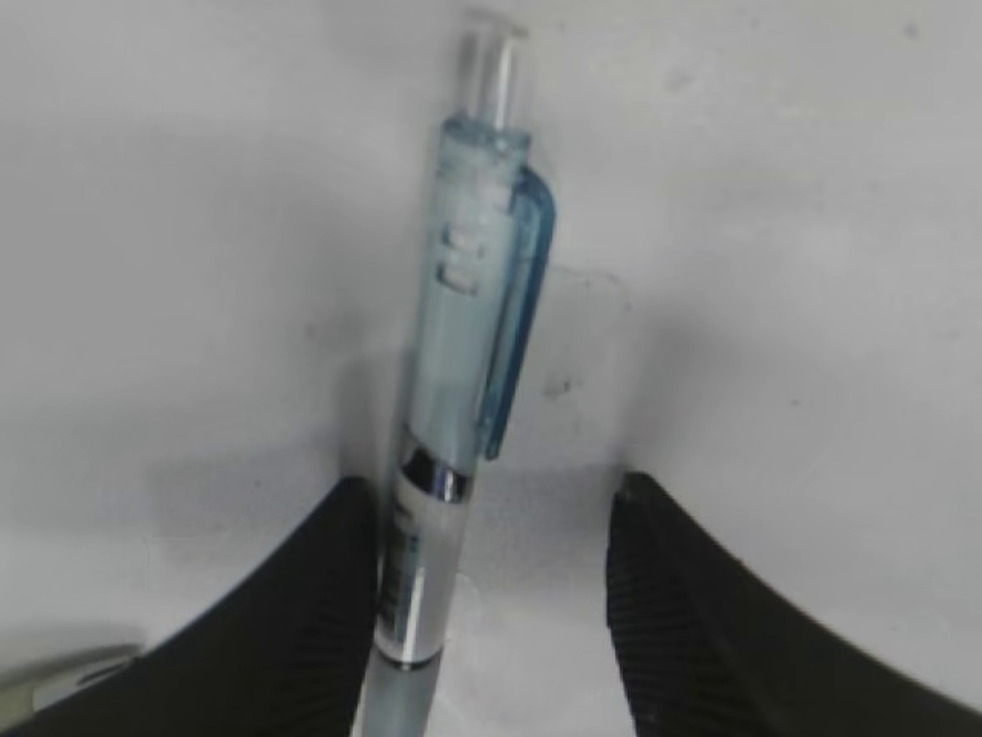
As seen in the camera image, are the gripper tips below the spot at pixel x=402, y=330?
Yes.

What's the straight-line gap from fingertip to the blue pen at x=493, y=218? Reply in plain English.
Straight-line range from the fingertips to the blue pen at x=493, y=218: 1.9in.

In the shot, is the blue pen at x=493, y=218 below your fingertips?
No.

